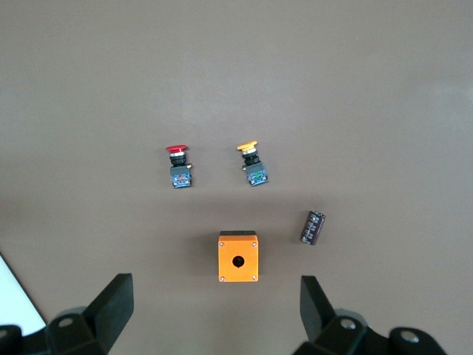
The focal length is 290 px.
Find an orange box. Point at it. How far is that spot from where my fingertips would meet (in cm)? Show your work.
Where the fingertips would meet: at (219, 282), depth ≈ 16.4 cm
Orange box: at (239, 245), depth ≈ 51.5 cm
Forward = object depth − fingertip depth = 51.5 − 16.4 = 35.1 cm
Right of the fingertips ≈ 1.2 cm
Down from the fingertips ≈ 6.1 cm
Distance = √(forward² + right² + down²) = √(35.1² + 1.2² + 6.1²) = 35.6 cm
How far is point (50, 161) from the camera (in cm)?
55.0
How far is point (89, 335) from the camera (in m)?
0.105
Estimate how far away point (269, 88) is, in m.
0.539
